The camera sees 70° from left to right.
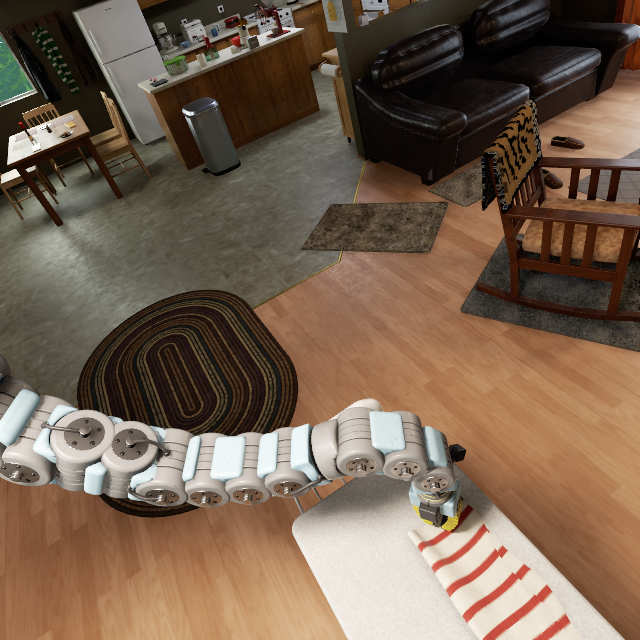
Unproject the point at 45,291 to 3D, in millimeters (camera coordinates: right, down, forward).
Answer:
(-2408, -250, 4031)

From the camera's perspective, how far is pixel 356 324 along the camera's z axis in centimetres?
272.3

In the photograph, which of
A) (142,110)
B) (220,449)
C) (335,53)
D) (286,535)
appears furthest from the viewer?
(142,110)

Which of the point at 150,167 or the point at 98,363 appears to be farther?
the point at 150,167

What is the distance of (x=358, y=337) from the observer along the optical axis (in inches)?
103.89

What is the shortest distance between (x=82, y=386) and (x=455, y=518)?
273.5 cm

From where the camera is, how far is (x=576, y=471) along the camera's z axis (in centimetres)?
179.4

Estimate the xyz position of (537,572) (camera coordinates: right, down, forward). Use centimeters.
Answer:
(39.0, 45.2, 82.3)

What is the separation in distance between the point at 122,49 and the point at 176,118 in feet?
5.608

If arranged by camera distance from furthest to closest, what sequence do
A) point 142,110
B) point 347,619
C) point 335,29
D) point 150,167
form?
point 142,110 > point 150,167 > point 335,29 > point 347,619

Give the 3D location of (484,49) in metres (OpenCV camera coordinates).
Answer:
(1.413, -2.324, 3.947)

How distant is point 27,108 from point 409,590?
7538mm

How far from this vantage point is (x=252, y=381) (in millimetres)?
2583

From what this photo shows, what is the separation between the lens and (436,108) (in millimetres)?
3356

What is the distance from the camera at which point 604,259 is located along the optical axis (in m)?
2.097

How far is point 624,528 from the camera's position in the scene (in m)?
1.612

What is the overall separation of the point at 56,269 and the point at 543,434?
167.63 inches

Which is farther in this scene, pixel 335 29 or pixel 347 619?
pixel 335 29

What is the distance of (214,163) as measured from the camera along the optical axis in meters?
4.918

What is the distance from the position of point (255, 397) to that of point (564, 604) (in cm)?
187.4

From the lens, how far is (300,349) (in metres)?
2.686

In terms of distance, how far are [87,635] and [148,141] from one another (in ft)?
20.245

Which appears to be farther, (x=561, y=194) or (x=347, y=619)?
(x=561, y=194)
